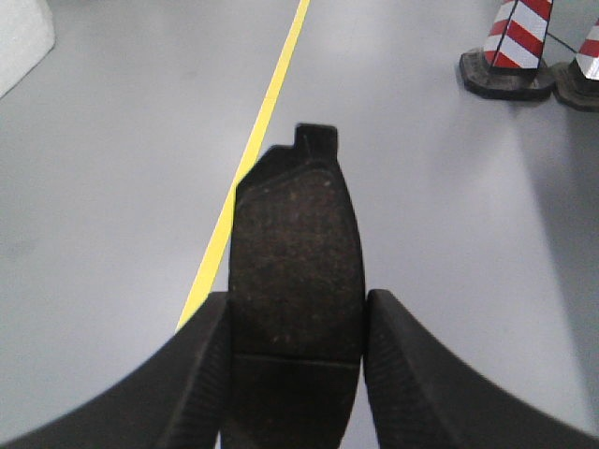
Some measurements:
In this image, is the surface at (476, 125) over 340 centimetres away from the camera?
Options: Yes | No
No
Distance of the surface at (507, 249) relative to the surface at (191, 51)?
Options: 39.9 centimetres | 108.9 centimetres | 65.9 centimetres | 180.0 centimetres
180.0 centimetres
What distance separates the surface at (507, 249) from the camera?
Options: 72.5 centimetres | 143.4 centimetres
143.4 centimetres
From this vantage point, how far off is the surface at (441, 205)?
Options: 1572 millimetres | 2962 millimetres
1572 millimetres
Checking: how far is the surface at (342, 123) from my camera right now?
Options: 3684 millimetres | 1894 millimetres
1894 millimetres
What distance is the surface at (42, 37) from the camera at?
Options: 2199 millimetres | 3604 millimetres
2199 millimetres
